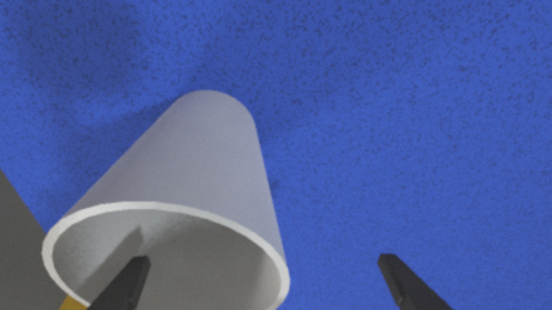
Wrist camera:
**Sighting down the gripper, is the cup located at column 181, row 247 within 0.03 m of that line? Reply YES or NO.**
NO

**Does the TCP fall short of the cup located at column 181, row 247 after 0.01 m along its heading? Reply YES or NO.**
YES

**remaining gripper advance to point column 540, row 120?**
0.080 m

**Left or right of the gripper: point column 540, row 120?**
Right

